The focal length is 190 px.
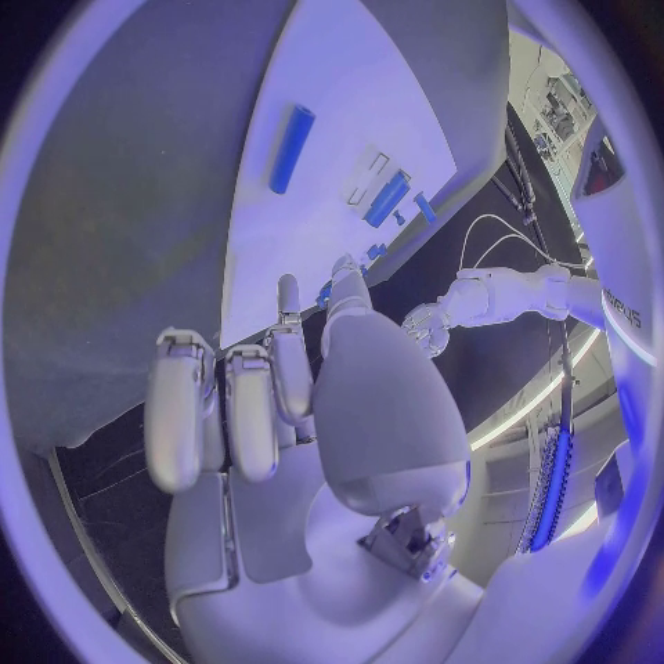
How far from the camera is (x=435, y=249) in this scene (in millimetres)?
689

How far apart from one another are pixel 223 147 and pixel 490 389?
4.424 ft

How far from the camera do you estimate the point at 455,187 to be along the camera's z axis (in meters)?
0.339

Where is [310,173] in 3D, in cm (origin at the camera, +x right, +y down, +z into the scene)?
(-1.2, -10.6, 13.5)

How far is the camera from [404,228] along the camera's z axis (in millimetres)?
393

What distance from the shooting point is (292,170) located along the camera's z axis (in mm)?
107

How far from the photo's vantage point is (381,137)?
0.438 feet

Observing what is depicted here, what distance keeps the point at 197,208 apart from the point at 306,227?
11.7 cm

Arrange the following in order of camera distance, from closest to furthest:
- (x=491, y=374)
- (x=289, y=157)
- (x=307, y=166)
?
(x=289, y=157)
(x=307, y=166)
(x=491, y=374)

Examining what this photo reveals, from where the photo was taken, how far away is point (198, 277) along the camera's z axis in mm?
153

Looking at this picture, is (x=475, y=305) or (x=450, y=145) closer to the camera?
(x=450, y=145)

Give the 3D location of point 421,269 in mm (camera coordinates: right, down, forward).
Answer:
(434, -225, 763)

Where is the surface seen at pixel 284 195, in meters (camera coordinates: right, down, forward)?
(-0.035, -0.091, 0.139)

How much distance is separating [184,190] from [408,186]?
0.696 feet

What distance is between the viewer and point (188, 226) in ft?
0.351

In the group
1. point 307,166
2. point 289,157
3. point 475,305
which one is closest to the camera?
point 289,157

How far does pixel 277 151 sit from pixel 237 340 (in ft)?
0.961

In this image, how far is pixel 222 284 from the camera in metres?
0.184

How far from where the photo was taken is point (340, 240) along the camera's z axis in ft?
0.866

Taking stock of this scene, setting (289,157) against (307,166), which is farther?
(307,166)

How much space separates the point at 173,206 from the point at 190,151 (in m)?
0.033

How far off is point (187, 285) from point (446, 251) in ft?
2.789

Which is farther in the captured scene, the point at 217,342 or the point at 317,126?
the point at 217,342
